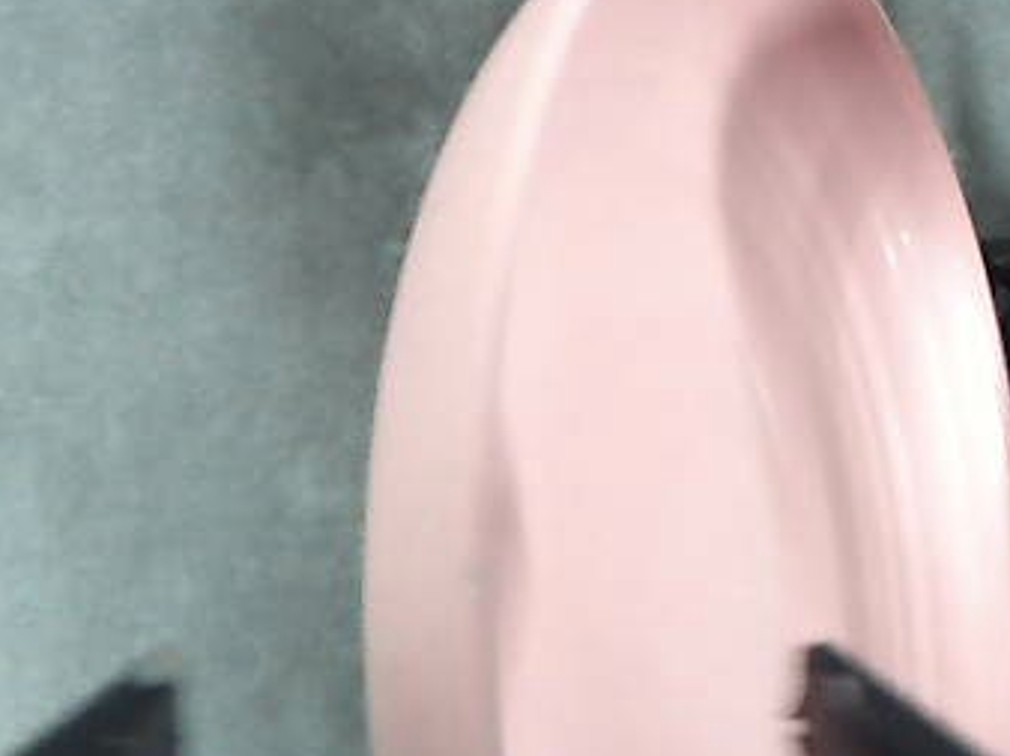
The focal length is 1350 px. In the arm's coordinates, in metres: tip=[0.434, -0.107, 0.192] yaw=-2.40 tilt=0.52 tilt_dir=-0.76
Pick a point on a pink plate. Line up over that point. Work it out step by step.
Pink plate: at (697, 410)
Going straight down, the gripper lands at: (502, 692)
Offset right in the picture ≈ 0.027 m
Offset up in the picture ≈ 0.037 m
Picture right, in the arm's axes = (cos(yaw), sin(yaw)) = (cos(-2.40), sin(-2.40)) = (-0.737, -0.675)
Picture up, in the arm's axes = (-sin(yaw), cos(yaw)) = (0.675, -0.737)
Move = offset right * picture right + offset up * picture up = 0.027 * (-0.737, -0.675) + 0.037 * (0.675, -0.737) = (0.005, -0.045) m
New position = tip + move = (0.434, -0.107) + (0.005, -0.045) = (0.439, -0.152) m
Distance to move = sqrt(0.005^2 + (-0.045)^2) = 0.045 m
Lined up already (within 0.02 m)? 0.045 >= 0.02, so no
